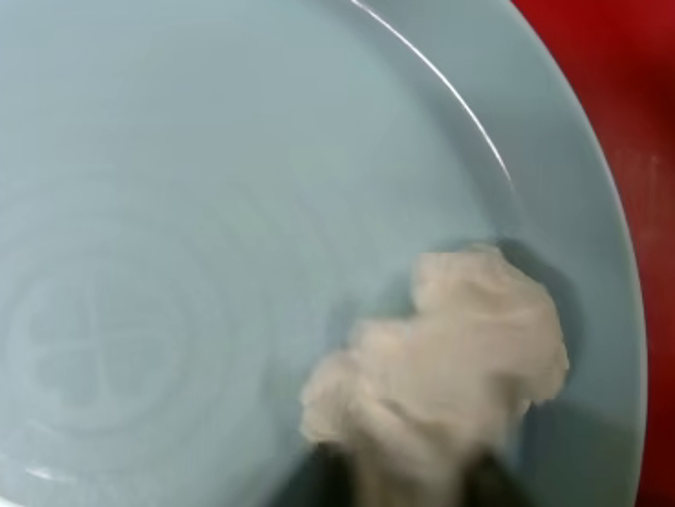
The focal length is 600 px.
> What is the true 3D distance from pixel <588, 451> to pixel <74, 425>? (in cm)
About 8.8 centimetres.
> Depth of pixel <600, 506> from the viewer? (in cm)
It's roughly 9.2 centimetres from the lens.
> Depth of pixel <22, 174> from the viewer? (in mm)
Its depth is about 113 millimetres.
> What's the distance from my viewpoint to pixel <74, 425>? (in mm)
Around 107 millimetres.
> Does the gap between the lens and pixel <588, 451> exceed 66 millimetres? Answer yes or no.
yes
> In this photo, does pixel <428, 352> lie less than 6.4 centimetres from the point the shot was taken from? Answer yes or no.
no
